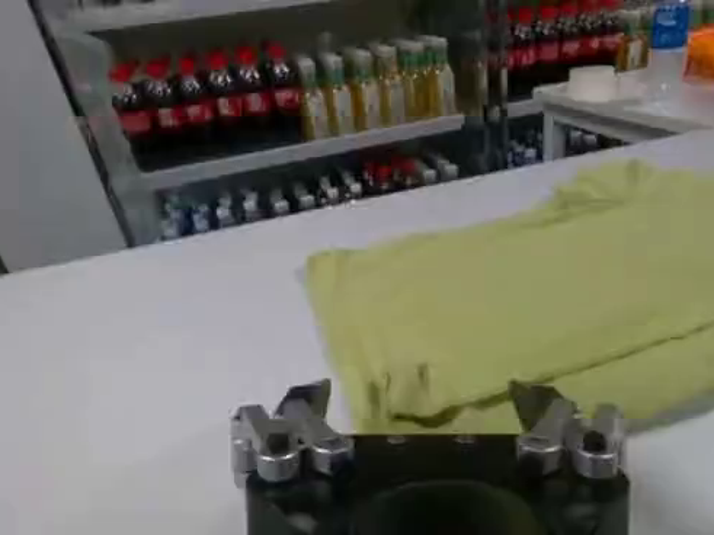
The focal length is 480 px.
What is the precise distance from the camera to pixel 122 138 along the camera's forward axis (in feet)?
4.02

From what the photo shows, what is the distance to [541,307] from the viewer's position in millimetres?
347

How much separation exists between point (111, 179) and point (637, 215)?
1.08m

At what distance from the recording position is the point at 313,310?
0.40 metres

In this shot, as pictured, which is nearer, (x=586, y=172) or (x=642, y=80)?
(x=586, y=172)

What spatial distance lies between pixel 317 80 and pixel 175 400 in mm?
1088

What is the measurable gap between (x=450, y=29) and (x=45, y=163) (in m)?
1.39

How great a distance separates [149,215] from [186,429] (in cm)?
120.2

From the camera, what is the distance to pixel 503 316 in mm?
346

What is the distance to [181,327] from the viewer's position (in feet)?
1.36

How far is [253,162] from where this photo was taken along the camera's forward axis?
124.4cm

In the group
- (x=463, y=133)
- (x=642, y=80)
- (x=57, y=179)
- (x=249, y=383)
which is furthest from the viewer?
(x=57, y=179)

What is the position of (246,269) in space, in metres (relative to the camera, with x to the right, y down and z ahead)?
(-0.110, 0.002, 0.494)

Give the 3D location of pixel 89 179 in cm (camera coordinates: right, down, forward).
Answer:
(-92.8, -30.6, 174.1)

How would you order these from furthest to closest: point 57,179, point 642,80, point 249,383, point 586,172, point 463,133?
1. point 57,179
2. point 463,133
3. point 642,80
4. point 586,172
5. point 249,383

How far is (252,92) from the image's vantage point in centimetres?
120.8

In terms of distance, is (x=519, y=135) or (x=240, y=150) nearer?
(x=240, y=150)

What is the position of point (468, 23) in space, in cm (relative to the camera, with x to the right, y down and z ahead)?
(28.2, -61.2, 119.0)

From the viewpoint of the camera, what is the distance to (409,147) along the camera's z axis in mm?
1499

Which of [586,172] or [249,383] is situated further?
[586,172]

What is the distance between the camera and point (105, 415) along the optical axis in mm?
327

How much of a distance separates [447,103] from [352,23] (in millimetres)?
427

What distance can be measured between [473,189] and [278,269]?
26.8 centimetres
